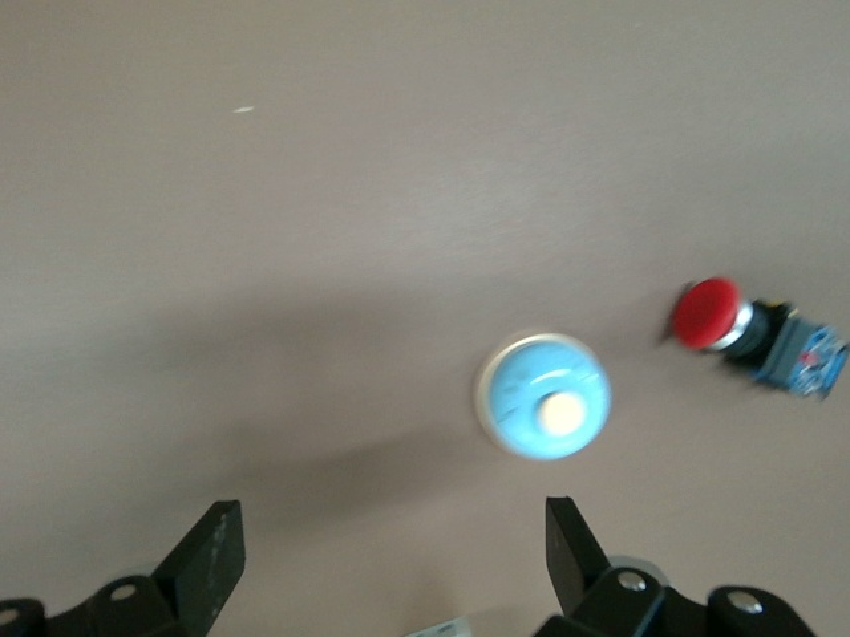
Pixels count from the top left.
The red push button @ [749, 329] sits 198mm from the gripper's fingertips.
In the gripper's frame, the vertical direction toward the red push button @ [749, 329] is up.
